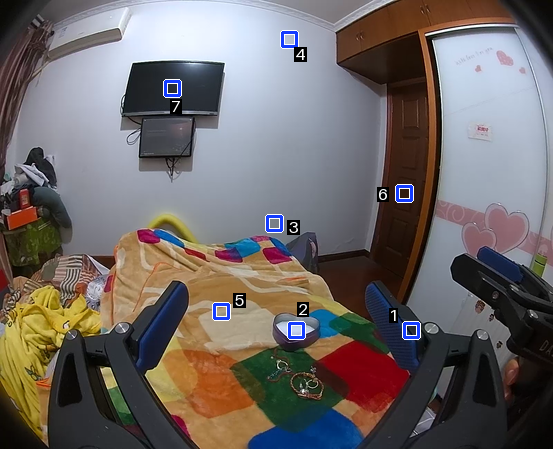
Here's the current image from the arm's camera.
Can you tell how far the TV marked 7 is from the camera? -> 1.14 meters.
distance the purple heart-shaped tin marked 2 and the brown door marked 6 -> 1.91 meters.
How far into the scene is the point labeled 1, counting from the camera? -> 0.06 meters.
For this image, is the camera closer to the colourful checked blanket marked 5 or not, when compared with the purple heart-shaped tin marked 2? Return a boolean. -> False
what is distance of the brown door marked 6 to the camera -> 1.80 meters.
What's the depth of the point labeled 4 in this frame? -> 1.37 meters.
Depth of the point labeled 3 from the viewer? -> 1.80 meters.
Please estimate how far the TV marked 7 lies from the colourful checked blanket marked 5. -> 1.46 meters.
